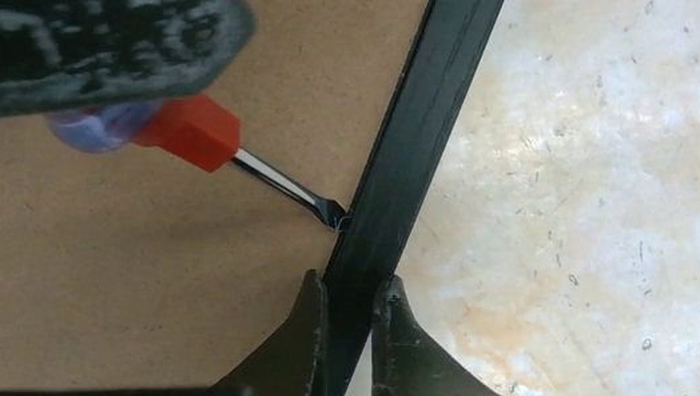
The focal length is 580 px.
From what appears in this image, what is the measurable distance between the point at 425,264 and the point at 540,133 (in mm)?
47

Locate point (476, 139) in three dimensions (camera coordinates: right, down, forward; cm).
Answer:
(3.4, -1.5, 15.5)

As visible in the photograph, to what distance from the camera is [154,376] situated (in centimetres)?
16.6

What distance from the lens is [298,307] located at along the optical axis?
0.12 m

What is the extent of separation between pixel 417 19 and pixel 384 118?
1.01 inches

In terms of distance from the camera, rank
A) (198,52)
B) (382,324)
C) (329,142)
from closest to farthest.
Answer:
(198,52), (382,324), (329,142)

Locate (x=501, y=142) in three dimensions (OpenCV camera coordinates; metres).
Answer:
(0.041, -0.015, 0.155)

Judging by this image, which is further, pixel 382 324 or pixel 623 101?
pixel 623 101

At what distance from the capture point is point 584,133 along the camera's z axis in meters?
0.15

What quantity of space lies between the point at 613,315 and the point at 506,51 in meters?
0.08

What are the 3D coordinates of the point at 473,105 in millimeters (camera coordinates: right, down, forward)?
(33, -25, 154)

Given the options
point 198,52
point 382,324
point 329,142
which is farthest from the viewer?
point 329,142

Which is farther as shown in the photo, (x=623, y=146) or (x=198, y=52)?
(x=623, y=146)

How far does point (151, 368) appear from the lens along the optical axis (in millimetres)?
165

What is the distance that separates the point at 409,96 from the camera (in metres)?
0.15

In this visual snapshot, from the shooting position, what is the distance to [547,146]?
15.4cm

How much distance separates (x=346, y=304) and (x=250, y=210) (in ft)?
0.12

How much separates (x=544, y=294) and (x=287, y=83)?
0.09m

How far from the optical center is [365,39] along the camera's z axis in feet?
0.48

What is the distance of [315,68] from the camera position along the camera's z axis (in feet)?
0.48

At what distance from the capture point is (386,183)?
151 millimetres
